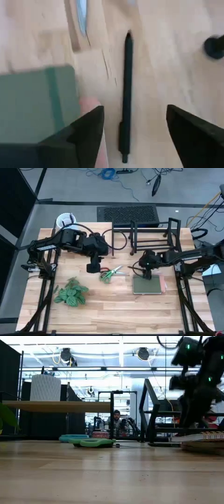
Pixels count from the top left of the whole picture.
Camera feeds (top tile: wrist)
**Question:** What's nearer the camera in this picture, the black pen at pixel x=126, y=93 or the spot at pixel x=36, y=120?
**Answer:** The spot at pixel x=36, y=120

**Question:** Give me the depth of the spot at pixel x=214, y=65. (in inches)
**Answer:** 7.0 in

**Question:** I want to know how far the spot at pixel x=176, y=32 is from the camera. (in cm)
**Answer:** 18.3 cm

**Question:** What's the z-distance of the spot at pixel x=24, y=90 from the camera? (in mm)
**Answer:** 143 mm

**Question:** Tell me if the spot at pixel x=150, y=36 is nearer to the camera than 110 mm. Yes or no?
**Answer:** No

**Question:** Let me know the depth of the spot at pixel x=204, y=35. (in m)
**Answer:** 0.183 m

